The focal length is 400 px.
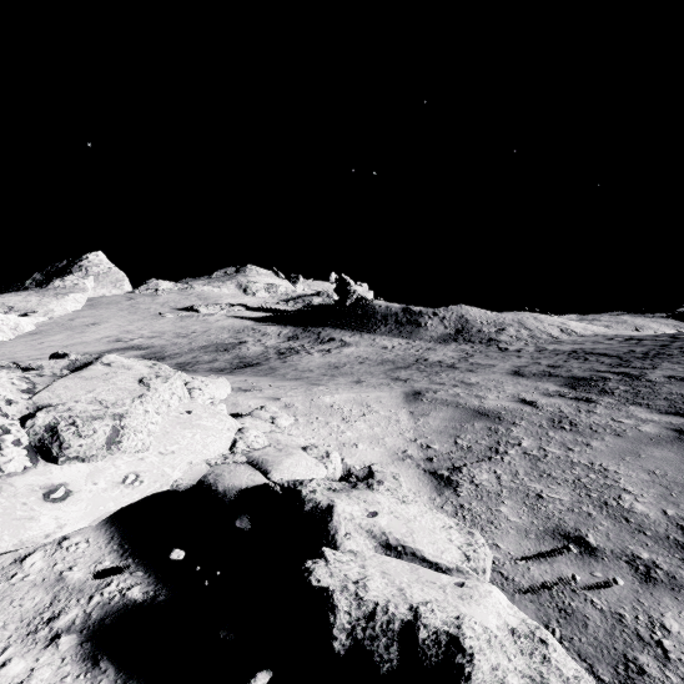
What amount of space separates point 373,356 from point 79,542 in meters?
15.8

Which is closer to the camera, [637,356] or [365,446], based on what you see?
[365,446]

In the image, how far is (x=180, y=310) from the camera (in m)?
38.7

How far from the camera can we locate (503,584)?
2.53 meters

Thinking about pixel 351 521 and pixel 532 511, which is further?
pixel 532 511

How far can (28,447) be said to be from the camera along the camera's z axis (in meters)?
2.20

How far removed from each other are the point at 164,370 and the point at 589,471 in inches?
167

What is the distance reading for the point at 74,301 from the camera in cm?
3536

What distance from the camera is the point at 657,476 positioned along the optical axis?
12.1 ft

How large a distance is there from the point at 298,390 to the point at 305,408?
1.84 metres

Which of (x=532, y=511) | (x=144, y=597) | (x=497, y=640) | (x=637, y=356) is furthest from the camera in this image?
(x=637, y=356)

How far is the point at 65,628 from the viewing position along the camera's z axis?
1.90m

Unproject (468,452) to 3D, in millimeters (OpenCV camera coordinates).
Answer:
(1482, 1282, 4612)

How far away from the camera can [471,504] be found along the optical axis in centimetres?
350

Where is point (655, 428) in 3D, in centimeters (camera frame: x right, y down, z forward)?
(395, 109, 485)

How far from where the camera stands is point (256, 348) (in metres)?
24.3

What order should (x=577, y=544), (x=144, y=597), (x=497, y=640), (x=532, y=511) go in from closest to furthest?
(x=497, y=640)
(x=144, y=597)
(x=577, y=544)
(x=532, y=511)

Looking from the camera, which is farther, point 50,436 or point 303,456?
point 303,456

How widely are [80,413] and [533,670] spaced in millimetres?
2637

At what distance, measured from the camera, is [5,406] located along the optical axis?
235cm

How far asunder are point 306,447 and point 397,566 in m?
1.57

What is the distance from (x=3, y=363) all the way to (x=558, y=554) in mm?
4411

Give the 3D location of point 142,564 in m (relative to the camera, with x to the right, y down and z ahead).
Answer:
(-1.12, 1.26, 2.35)
